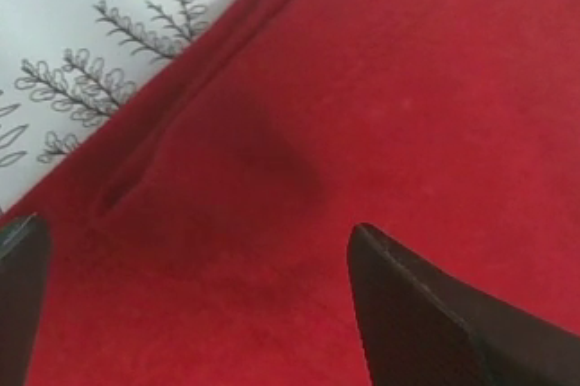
In the left-right direction, how far is the red cloth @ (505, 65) from the fingers? Answer in a sentence.
It comes to 0.071 m right.

Give me the range from the camera to the red cloth. Tell me briefly.
Maybe 0.160 m.

